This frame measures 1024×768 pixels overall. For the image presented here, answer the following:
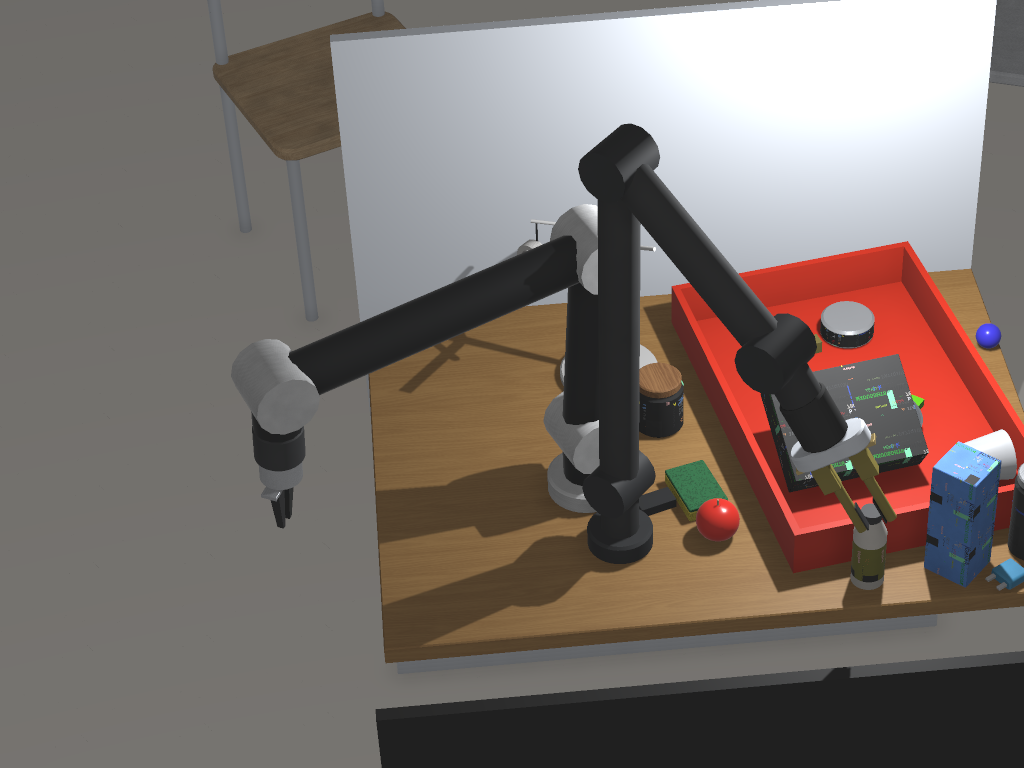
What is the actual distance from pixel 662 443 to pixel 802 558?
1.124 feet

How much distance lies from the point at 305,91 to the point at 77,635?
51.79 inches

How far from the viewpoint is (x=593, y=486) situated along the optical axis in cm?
350.4

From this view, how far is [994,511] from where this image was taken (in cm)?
347.6

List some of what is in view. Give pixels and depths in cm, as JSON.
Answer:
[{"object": "block", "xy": [657, 501], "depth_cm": 364.7}, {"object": "box", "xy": [962, 513], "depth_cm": 342.5}]

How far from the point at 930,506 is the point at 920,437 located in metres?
0.207

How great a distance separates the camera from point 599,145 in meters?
3.139

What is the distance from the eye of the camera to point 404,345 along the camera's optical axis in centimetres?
331.8

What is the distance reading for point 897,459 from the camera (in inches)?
142.94

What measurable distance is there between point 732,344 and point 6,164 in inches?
103.02

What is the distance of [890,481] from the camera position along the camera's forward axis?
3677 millimetres

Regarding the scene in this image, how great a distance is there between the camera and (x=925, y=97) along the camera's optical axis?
388.8 cm

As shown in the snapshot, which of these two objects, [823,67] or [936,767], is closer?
[936,767]

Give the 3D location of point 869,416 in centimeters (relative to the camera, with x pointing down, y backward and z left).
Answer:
(4.8, -364.9, -52.9)

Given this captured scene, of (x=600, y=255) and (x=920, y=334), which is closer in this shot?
(x=600, y=255)

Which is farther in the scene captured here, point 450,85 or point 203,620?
point 203,620

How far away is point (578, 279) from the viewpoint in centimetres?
339.7

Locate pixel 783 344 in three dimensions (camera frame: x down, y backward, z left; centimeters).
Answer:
(-4.9, -309.1, -34.0)
